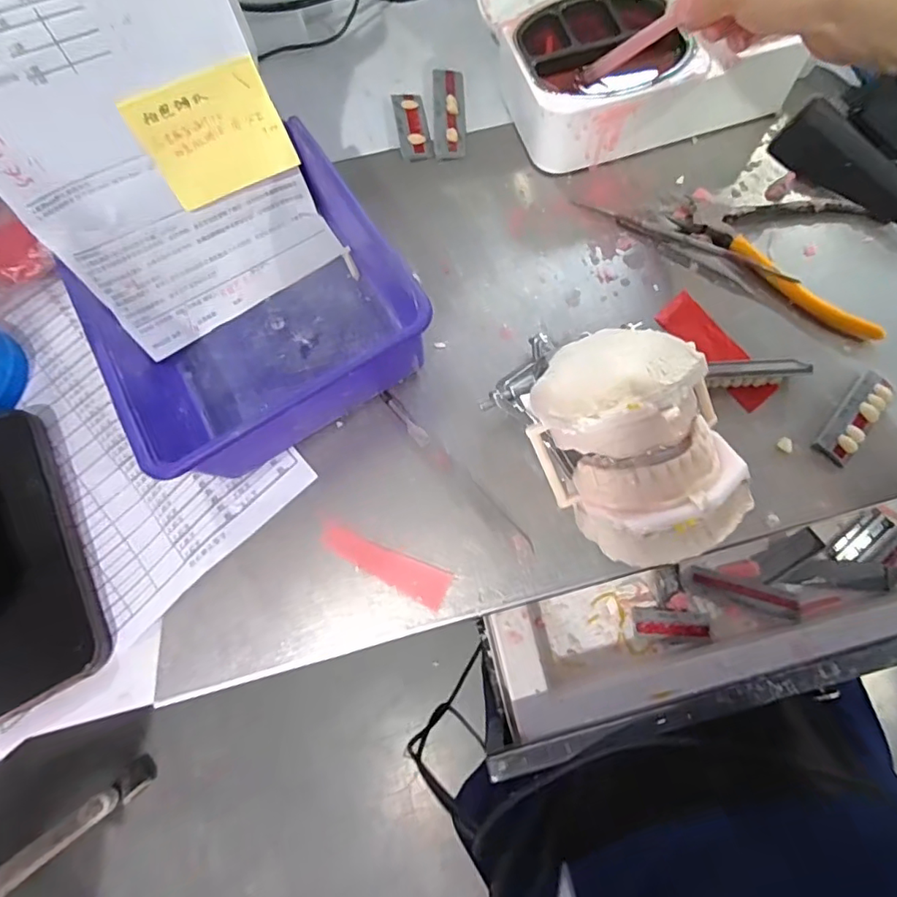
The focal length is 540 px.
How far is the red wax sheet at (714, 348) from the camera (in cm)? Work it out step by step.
Edge pixels: (667, 303), (765, 401)
Physical size ≈ 8.6 cm
Size in the image = √((765 - 667)² + (401 - 303)²) = 139 px
Depth = focal length × physical size / size in the image = 540 × 8.6 / 139 = 33.4 cm
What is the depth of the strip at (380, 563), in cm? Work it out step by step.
Edge pixels: (322, 532), (447, 595)
Physical size ≈ 7.7 cm
Size in the image = √((447 - 322)² + (595 - 532)²) = 140 px
Depth = focal length × physical size / size in the image = 540 × 7.7 / 140 = 29.7 cm
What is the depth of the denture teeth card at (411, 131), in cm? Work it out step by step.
Edge pixels: (405, 93), (418, 160)
Physical size ≈ 5.0 cm
Size in the image = √((418 - 405)² + (160 - 93)²) = 68 px
Depth = focal length × physical size / size in the image = 540 × 5.0 / 68 = 39.7 cm
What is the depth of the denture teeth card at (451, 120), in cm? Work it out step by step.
Edge pixels: (448, 69), (448, 159)
Physical size ≈ 6.6 cm
Size in the image = 159 - 69 = 90 px
Depth = focal length × physical size / size in the image = 540 × 6.6 / 90 = 39.6 cm
